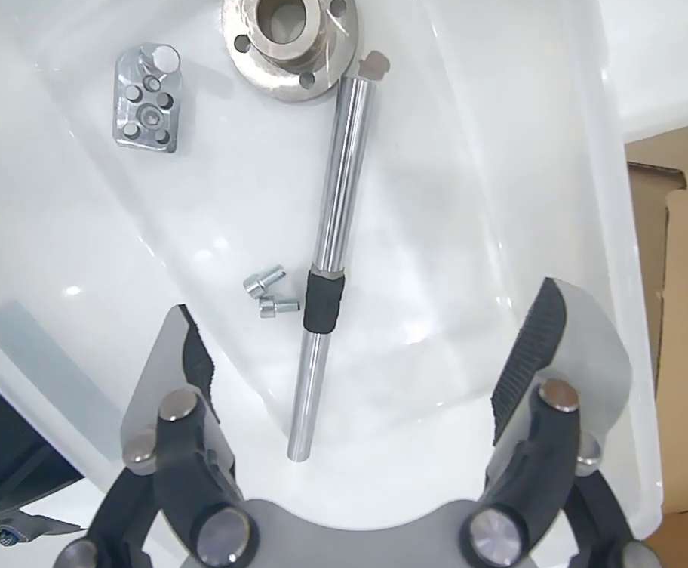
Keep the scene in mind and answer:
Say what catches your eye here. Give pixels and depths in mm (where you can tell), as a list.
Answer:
- round flange (291,37): 148 mm
- clear bin (584,100)
- drilled plate (147,100): 165 mm
- chrome rod (334,198): 181 mm

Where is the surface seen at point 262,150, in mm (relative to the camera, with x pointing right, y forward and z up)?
(-41, 176, 63)

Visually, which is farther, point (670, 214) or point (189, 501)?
point (670, 214)

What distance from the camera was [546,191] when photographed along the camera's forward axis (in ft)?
0.571

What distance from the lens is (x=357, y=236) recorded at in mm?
193

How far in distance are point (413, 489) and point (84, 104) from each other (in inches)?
12.51

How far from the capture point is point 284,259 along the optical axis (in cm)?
20.1

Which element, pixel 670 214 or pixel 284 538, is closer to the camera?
pixel 284 538

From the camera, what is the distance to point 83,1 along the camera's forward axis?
152 millimetres

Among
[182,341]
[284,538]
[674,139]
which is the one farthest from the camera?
[674,139]

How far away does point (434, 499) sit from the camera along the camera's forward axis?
28.3 cm

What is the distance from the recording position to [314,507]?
289 mm

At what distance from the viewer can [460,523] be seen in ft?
0.193

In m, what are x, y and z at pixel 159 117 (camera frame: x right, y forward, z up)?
(-0.086, 0.169, 0.076)

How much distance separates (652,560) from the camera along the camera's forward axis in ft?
0.199

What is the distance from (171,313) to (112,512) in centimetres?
5.2

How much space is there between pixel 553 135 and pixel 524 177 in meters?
0.024

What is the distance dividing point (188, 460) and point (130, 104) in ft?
0.523
